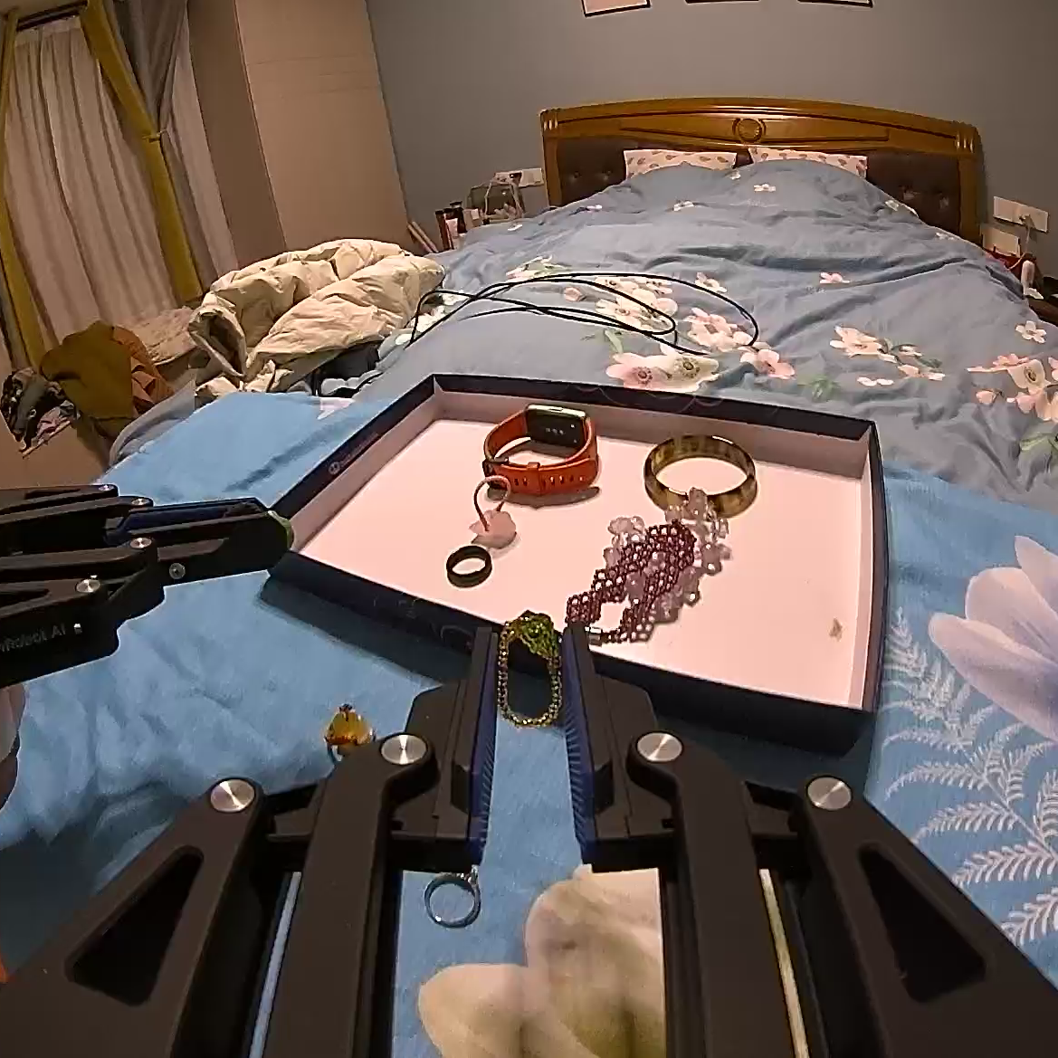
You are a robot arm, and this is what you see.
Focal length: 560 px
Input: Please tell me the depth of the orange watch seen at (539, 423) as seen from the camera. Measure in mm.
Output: approx. 341 mm
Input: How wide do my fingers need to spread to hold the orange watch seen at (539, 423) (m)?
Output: approx. 0.07 m
